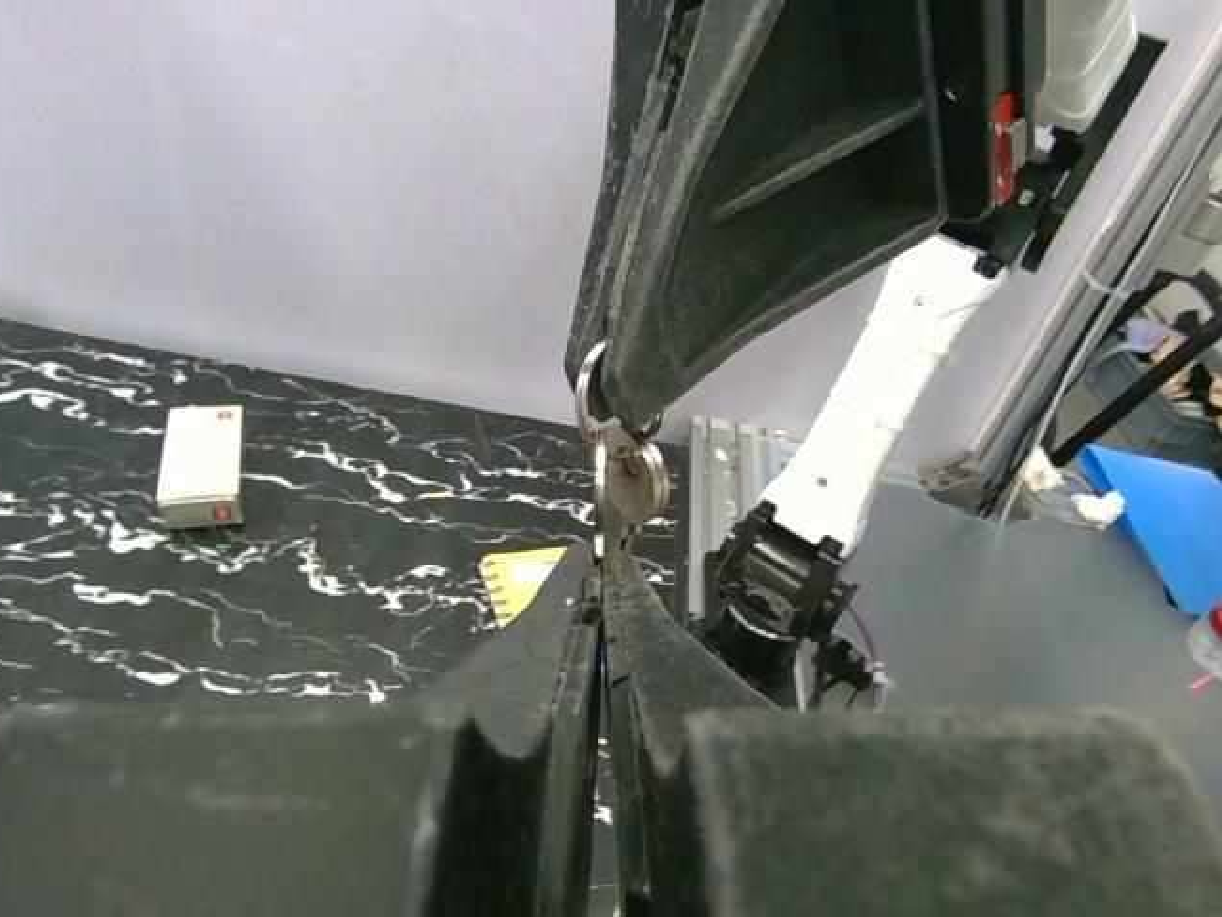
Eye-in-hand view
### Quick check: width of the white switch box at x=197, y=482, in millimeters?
My estimate is 57 millimeters.

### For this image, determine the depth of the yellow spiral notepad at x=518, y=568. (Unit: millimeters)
The yellow spiral notepad at x=518, y=568 sits about 645 millimeters away.

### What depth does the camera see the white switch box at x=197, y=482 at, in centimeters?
62.2 centimeters or so.

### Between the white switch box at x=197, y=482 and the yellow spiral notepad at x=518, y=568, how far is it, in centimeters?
That's roughly 25.1 centimeters.

